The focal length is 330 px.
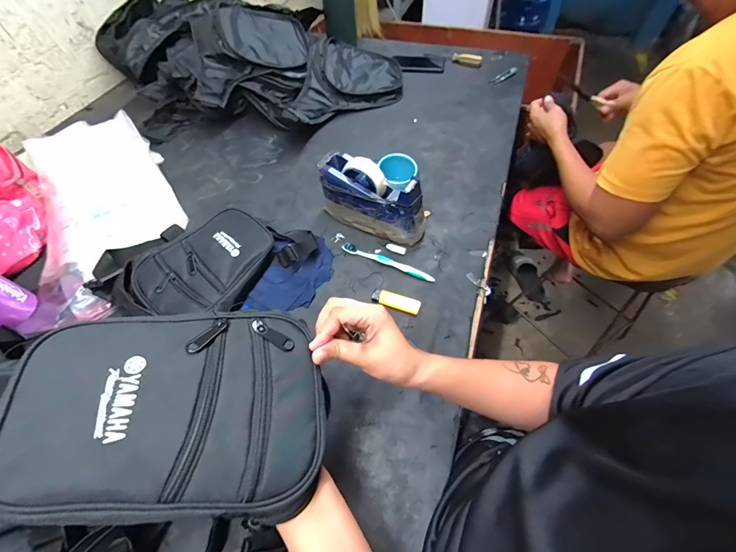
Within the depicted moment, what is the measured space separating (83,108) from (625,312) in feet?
6.340

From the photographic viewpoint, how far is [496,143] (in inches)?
30.53

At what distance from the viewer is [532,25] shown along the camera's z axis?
2.140m

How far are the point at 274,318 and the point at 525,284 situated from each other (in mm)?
1414

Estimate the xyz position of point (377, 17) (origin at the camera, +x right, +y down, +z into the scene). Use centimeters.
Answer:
(4.3, -117.8, 149.3)

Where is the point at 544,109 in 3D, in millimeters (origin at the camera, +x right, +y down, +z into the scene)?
(429, -403, 795)

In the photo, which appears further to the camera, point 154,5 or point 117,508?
point 154,5

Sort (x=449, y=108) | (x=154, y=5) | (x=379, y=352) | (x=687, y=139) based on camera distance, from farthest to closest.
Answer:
(x=154, y=5) → (x=449, y=108) → (x=687, y=139) → (x=379, y=352)

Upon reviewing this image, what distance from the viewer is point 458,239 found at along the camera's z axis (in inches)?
24.51

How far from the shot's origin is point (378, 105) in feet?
2.949

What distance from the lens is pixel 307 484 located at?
0.265 metres

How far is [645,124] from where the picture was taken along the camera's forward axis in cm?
53.8

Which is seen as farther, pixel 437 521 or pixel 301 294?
pixel 301 294

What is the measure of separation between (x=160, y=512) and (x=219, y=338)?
0.419 ft

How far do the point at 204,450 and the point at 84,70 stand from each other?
1.266 m

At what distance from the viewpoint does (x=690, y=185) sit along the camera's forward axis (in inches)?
22.43

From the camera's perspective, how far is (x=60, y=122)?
3.112 ft

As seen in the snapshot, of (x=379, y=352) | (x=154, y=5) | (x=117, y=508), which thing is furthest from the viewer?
(x=154, y=5)

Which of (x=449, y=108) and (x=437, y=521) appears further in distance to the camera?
(x=449, y=108)

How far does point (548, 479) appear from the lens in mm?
235

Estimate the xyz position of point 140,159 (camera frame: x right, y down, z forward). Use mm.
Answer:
(-526, -271, 761)

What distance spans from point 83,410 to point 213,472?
0.331 feet

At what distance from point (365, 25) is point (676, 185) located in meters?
1.522
